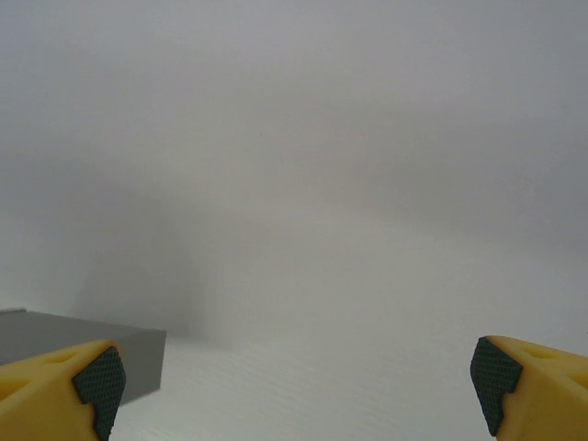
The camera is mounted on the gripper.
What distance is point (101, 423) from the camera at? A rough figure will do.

9 centimeters

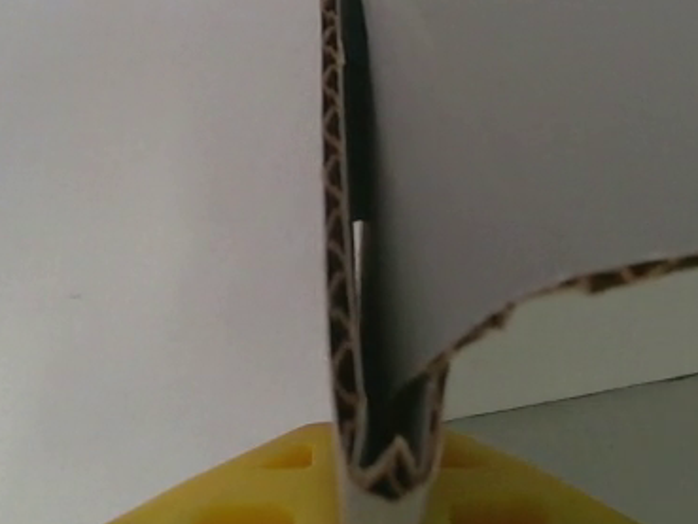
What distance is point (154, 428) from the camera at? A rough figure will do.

21 centimeters

